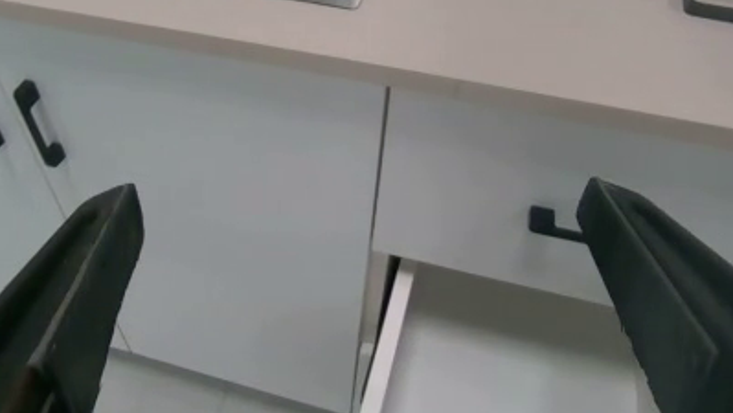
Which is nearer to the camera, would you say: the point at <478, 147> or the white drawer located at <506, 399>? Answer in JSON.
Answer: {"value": "point at <478, 147>"}
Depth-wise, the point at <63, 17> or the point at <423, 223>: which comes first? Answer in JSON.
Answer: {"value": "point at <63, 17>"}
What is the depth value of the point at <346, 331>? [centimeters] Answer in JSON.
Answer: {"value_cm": 71.1}
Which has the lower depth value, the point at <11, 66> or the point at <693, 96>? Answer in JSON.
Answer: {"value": "point at <693, 96>"}
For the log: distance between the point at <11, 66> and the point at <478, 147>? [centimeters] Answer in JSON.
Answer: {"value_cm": 41.2}
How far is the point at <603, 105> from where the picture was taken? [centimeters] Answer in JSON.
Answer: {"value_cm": 41.4}
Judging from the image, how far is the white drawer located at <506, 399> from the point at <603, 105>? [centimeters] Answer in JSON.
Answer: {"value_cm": 39.1}
